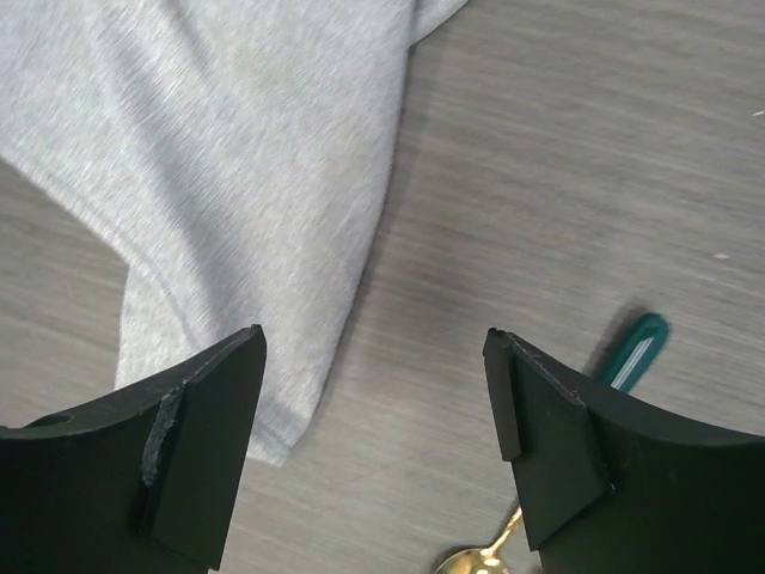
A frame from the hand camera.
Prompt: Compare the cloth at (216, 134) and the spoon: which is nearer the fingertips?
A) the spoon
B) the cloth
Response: A

